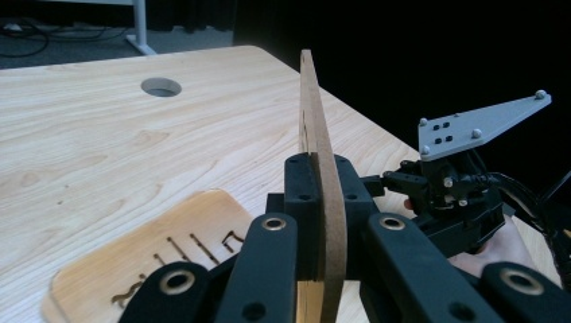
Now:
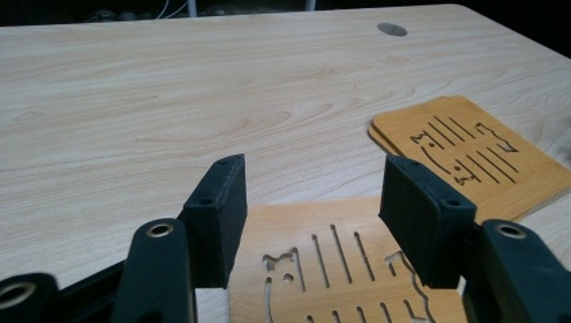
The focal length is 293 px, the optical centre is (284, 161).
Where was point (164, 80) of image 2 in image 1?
out of view
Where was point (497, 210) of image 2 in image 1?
out of view
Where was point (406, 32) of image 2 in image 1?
[179, 90]
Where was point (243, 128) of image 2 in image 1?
out of view
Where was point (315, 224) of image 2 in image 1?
out of view
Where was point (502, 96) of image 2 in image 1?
[276, 170]
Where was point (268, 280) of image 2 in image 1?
out of view
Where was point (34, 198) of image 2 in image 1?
out of view
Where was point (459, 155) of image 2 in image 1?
hidden
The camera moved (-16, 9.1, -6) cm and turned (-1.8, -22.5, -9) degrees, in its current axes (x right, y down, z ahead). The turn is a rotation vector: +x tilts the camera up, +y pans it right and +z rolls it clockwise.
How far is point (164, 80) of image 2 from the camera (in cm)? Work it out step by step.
Match in image 1: out of view, so can't triangulate
Depth ≈ 30.2 cm
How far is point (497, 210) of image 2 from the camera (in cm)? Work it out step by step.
Match in image 1: out of view, so can't triangulate
Depth ≈ 22.7 cm
